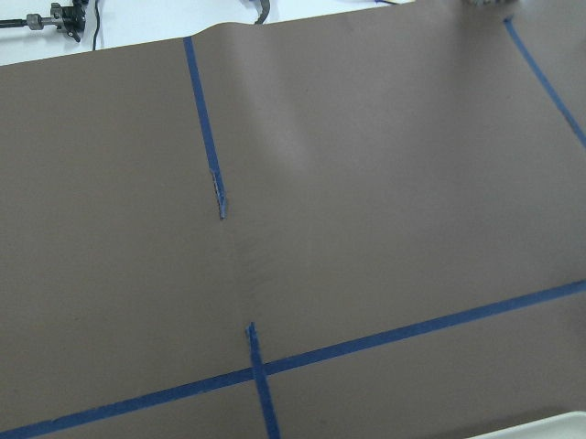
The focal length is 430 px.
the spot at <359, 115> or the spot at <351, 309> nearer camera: The spot at <351, 309>.
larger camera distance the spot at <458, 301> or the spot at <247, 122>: The spot at <247, 122>.
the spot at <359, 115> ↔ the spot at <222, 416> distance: 328 millimeters.
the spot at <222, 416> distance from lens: 341 millimeters.
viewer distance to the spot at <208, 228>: 410 millimeters.
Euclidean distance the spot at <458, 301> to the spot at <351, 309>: 97 millimeters.
